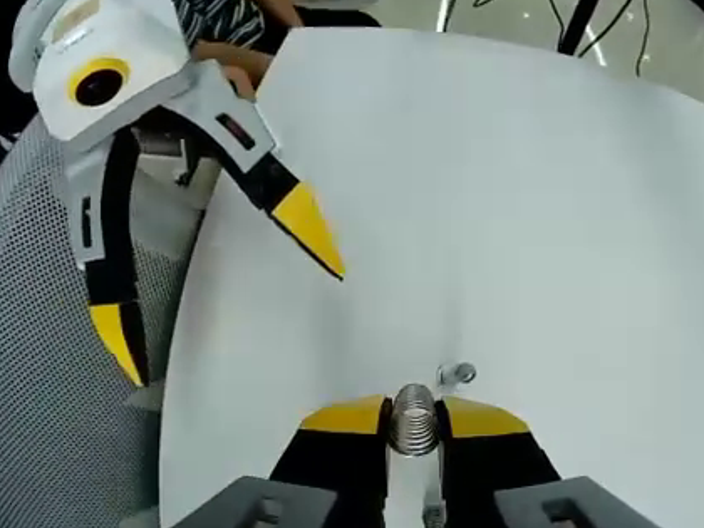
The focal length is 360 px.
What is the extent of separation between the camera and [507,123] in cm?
31.3

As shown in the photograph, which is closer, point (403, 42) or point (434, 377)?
point (434, 377)

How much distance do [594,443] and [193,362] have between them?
0.31 metres

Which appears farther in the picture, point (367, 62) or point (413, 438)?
point (367, 62)

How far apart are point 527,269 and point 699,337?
208 mm

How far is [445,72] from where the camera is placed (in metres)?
0.35

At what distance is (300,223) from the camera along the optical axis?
0.17 meters

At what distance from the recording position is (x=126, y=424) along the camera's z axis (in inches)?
9.41

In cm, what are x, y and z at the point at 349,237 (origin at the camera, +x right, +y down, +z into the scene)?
(-0.2, -2.1, 27.8)

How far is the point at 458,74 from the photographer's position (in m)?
0.34

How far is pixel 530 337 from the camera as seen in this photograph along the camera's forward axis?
235 mm

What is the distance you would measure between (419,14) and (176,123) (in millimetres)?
1708

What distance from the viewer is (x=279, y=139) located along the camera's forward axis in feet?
1.06

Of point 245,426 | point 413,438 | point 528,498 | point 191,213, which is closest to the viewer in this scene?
point 528,498

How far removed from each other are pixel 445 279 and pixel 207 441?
218 mm

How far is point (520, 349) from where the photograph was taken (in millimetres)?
232

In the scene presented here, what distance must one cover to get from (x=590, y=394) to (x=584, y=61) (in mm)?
419

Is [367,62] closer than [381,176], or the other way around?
[381,176]

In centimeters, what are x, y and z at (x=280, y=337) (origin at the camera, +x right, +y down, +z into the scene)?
(-5.2, 5.3, 25.1)

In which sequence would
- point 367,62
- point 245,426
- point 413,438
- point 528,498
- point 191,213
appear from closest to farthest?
1. point 528,498
2. point 413,438
3. point 245,426
4. point 191,213
5. point 367,62

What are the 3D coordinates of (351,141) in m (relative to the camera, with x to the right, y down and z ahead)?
(-0.003, -0.113, 0.315)

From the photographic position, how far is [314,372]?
0.24m

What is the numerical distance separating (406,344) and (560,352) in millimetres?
119
